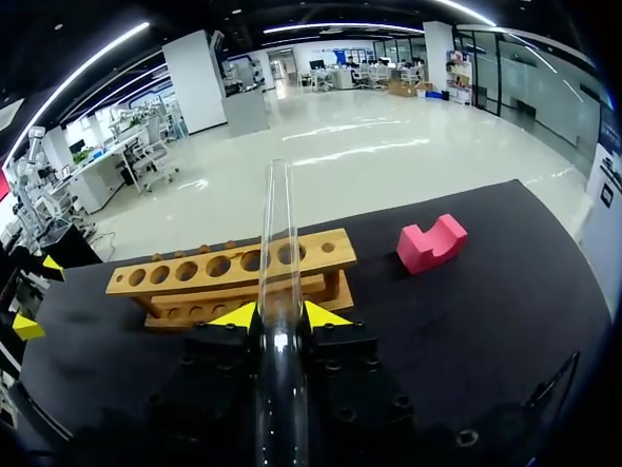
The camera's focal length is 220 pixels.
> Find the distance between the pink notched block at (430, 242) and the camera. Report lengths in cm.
22.0
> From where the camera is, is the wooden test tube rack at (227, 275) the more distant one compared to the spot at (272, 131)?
no
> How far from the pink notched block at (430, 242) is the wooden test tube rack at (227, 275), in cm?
20.5
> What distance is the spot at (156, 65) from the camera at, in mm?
3323
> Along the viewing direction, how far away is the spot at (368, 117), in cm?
334.0
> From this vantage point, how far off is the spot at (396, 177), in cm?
194.7
